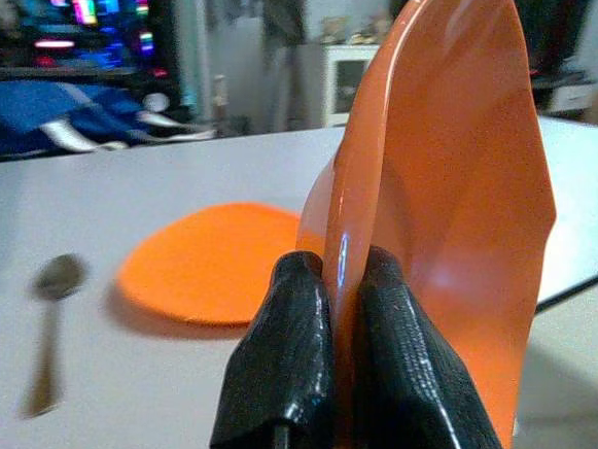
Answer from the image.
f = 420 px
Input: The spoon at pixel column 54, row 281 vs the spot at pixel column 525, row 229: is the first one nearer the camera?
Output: No
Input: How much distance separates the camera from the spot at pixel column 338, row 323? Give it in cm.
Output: 7.3 cm
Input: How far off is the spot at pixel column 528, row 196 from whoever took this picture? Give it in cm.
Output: 19.5 cm
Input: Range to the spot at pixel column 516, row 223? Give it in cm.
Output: 19.9 cm
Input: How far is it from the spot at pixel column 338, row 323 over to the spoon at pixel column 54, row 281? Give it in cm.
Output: 37.3 cm
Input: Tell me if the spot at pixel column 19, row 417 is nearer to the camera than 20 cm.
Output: No
